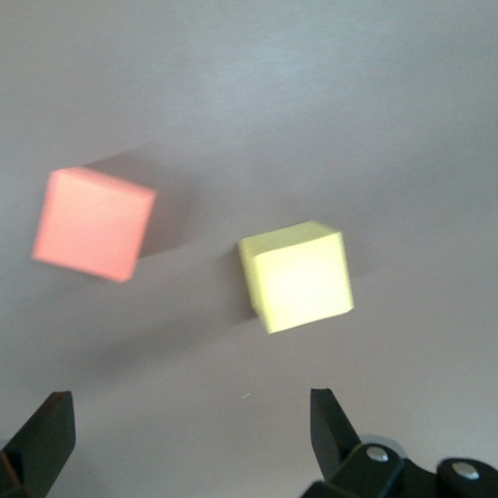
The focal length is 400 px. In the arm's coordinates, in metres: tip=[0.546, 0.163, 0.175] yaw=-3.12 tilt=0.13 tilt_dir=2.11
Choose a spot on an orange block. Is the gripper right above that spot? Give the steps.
Orange block: pixel (95, 213)
Going straight down, the gripper lands at: (190, 272)
Offset right in the image ≈ -0.061 m
Offset up in the image ≈ 0.060 m
Image right, in the arm's axes = (cos(yaw), sin(yaw)) = (cos(-3.12), sin(-3.12)) = (-1.000, -0.022)
Image up, in the arm's axes = (-sin(yaw), cos(yaw)) = (0.022, -1.000)
Move = offset right × image right + offset up × image up = -0.061 × (-1.000, -0.022) + 0.060 × (0.022, -1.000) = (0.062, -0.059) m
Target = tip + move = (0.546, 0.163) + (0.062, -0.059) = (0.608, 0.104) m
Distance to move = √(0.062² + (-0.059)²) = 0.086 m
Lined up (within 0.02 m)? 0.086 ≥ 0.02, so no
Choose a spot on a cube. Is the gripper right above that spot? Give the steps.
Cube: pixel (296, 270)
Going straight down, the gripper lands at: (190, 272)
Offset right in the image ≈ 0.075 m
Offset up in the image ≈ 0.016 m
Image right, in the arm's axes = (cos(yaw), sin(yaw)) = (cos(-3.12), sin(-3.12)) = (-1.000, -0.022)
Image up, in the arm's axes = (-sin(yaw), cos(yaw)) = (0.022, -1.000)
Move = offset right × image right + offset up × image up = 0.075 × (-1.000, -0.022) + 0.016 × (0.022, -1.000) = (-0.075, -0.018) m
Target = tip + move = (0.546, 0.163) + (-0.075, -0.018) = (0.471, 0.145) m
Distance to move = √((-0.075)² + (-0.018)²) = 0.077 m
Lined up (within 0.02 m)? 0.077 ≥ 0.02, so no
